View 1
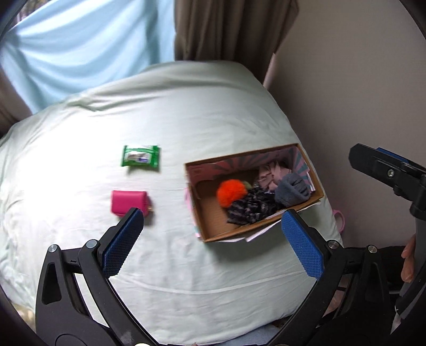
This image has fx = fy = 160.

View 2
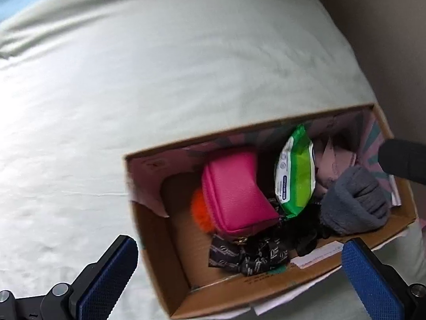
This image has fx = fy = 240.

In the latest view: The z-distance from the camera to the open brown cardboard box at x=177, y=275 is 0.261 m.
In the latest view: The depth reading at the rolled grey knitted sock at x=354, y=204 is 0.241 m.
